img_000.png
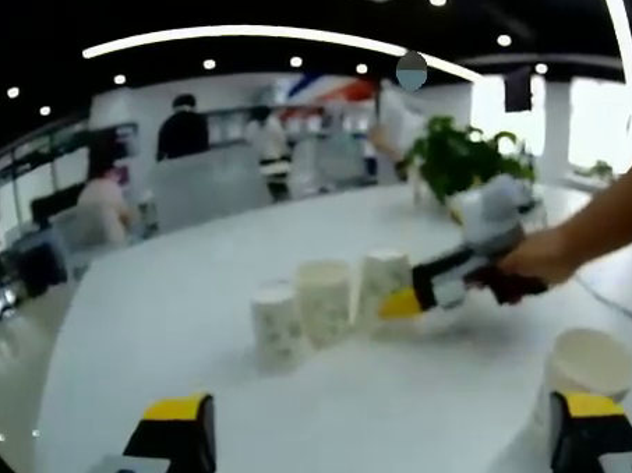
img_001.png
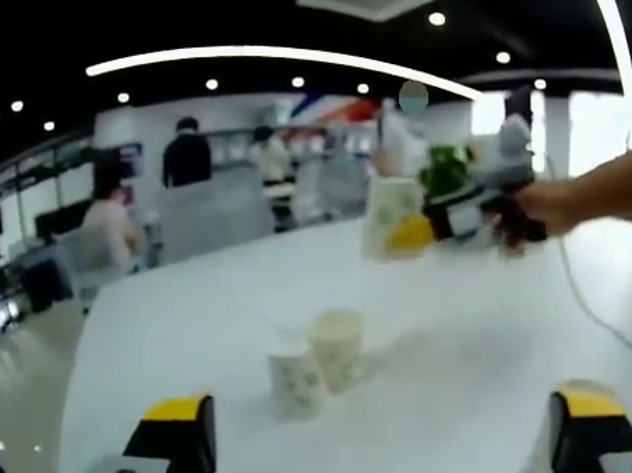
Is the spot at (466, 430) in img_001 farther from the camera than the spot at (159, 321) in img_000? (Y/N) N.
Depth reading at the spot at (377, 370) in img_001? 14.2 in.
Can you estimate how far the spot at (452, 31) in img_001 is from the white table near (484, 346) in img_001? 166.5 in.
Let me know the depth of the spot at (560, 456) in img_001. 1.7 in.
